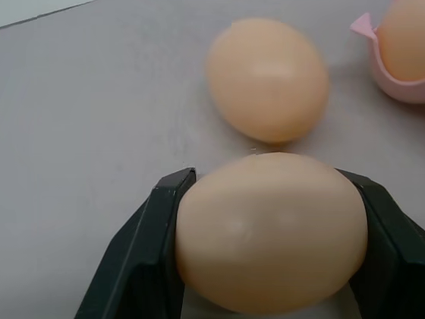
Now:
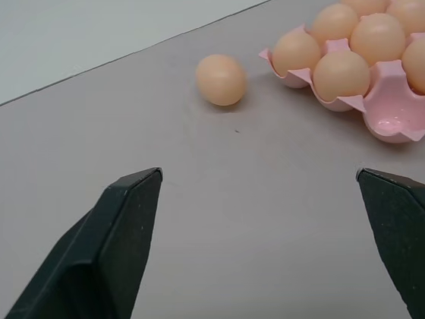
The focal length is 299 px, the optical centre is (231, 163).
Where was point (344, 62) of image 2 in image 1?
out of view
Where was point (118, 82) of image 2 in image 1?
[30, 65]
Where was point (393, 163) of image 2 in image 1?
out of view
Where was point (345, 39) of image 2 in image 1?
out of view
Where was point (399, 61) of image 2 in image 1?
out of view
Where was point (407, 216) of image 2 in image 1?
on the gripper
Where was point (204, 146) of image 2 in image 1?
hidden
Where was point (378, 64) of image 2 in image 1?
out of view
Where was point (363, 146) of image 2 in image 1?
out of view
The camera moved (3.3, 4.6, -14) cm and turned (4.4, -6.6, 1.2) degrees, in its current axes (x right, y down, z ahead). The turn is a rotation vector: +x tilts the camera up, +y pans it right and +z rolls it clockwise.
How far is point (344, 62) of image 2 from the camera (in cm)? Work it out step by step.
In image 1: out of view, so can't triangulate
Estimated depth ≈ 20.3 cm
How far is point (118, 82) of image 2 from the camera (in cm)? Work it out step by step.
In image 1: (30, 65)
Lens distortion: too large to triangulate
Estimated depth ≈ 28.3 cm
